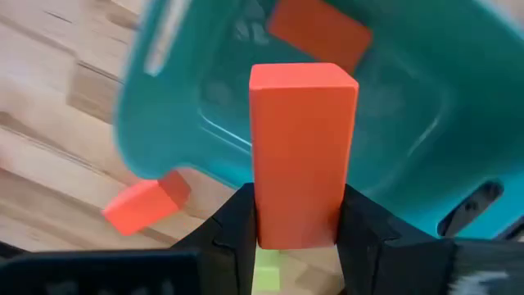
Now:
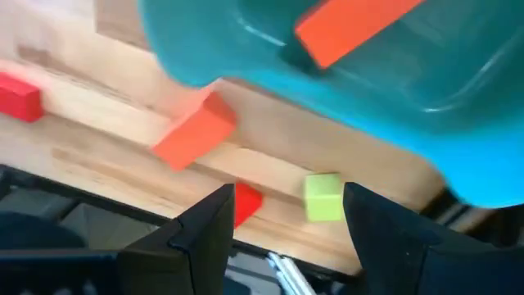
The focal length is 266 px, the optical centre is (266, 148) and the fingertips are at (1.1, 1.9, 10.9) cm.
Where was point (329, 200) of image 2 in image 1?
[270, 272]
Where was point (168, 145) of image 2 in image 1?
[120, 211]
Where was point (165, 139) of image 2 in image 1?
[118, 206]
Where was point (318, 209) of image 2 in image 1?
[261, 280]
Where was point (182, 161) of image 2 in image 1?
[132, 226]
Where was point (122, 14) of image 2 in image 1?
[94, 94]
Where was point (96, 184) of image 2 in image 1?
[30, 240]
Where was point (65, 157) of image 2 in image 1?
[3, 211]
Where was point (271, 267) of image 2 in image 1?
out of view
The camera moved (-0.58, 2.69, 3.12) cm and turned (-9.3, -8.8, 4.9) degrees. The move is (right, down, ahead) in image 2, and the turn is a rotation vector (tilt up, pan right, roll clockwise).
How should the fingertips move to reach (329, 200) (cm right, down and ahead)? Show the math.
In image 1: (270, 272)
Lens distortion: small
With the camera's turn undone = (270, 272) rotated by (9.3, 8.8, -4.9) degrees = (318, 222)
Disparity in y = 222 - 200 = 22 px
Pixels from centre = 222 - 148 = 74 px
Depth = (focal length * move down - pixels from centre * move ahead) / disparity = (266 * 2.69 - 74 * 3.12) / 22 = (715.54 - 230.88) / 22 = 484.66 / 22 = 22.0 cm
Right of the camera = (x - centre x) * depth / focal length = (329 - 266) * 22.0 / 266 = 5.2 cm
Down from the camera = (y - centre y) * depth / focal length = (200 - 148) * 22.0 / 266 = 4.3 cm
Offset = (right, down, depth) - fingertips = (5.2, 4.3, 22.0) - (1.1, 1.9, 10.9) = (4.1, 2.4, 11.1) cm
Would closing now pinch that exact spot? no
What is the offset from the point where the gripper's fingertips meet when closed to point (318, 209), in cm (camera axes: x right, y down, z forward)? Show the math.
In image 1: (261, 280)
Lens distortion: small
With the camera's turn undone = (261, 280) rotated by (9.3, 8.8, -4.9) degrees = (310, 229)
Disparity in y = 229 - 209 = 20 px
Pixels from centre = 229 - 148 = 81 px
Depth = (focal length * move down - pixels from centre * move ahead) / disparity = (266 * 2.69 - 81 * 3.12) / 20 = (715.54 - 252.72) / 20 = 462.82 / 20 = 23.1 cm
Right of the camera = (x - centre x) * depth / focal length = (318 - 266) * 23.1 / 266 = 4.5 cm
Down from the camera = (y - centre y) * depth / focal length = (209 - 148) * 23.1 / 266 = 5.3 cm
Offset = (right, down, depth) - fingertips = (4.5, 5.3, 23.1) - (1.1, 1.9, 10.9) = (3.4, 3.4, 12.2) cm
Would closing now pinch that exact spot? no
